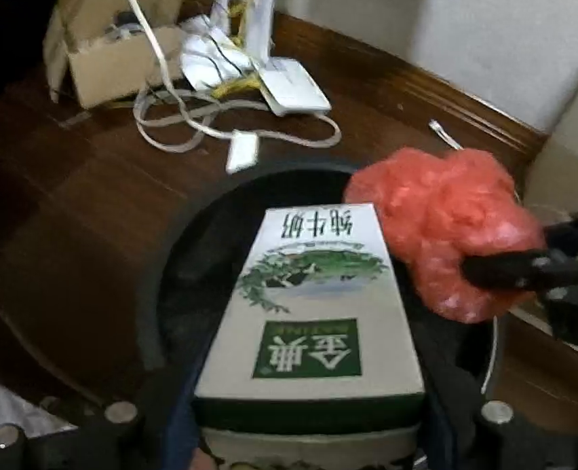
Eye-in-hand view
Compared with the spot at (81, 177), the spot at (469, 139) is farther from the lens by 13.5 cm.
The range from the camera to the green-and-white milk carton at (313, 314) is 11.3 cm.
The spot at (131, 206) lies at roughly 57.1 cm from the camera.
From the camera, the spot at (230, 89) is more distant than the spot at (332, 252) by 54.7 cm.
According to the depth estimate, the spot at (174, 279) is 28.3 cm from the camera.
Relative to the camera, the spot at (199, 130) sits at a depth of 66.2 cm.
